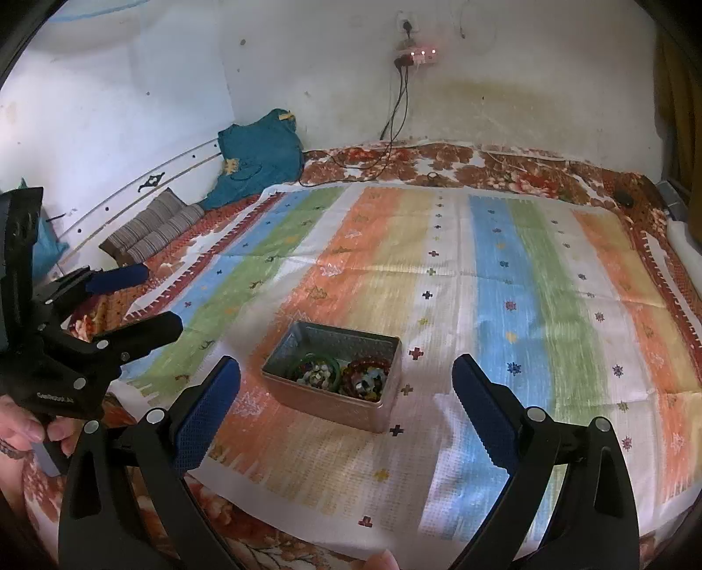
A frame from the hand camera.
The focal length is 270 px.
**Question:** How far back from the lens is the tin @ (359,414)? In inches, please. Reply in plain English.
**Answer:** The camera sees the tin @ (359,414) at a depth of 10.0 inches.

**Question:** How far back from the lens is the spot at pixel (330,217)? In inches, please. Reply in plain English.
**Answer:** The camera sees the spot at pixel (330,217) at a depth of 27.0 inches.

**Question:** How far back from the lens is the spot at pixel (420,481)? In inches, please. Reply in plain English.
**Answer:** The camera sees the spot at pixel (420,481) at a depth of 8.3 inches.

**Question:** How far back from the lens is the spot at pixel (373,464)? In inches, please. Reply in plain English.
**Answer:** The camera sees the spot at pixel (373,464) at a depth of 9.3 inches.

**Question:** How far back from the lens is the spot at pixel (308,259)? In inches, please. Reply in plain English.
**Answer:** The camera sees the spot at pixel (308,259) at a depth of 21.9 inches.

**Question:** How far back from the lens is the spot at pixel (474,129)? In inches, please. Reply in plain English.
**Answer:** The camera sees the spot at pixel (474,129) at a depth of 33.2 inches.

**Question:** camera to the spot at pixel (257,427) distance pls
In inches, please. Reply in plain English.
**Answer:** The distance from the camera to the spot at pixel (257,427) is 11.3 inches.

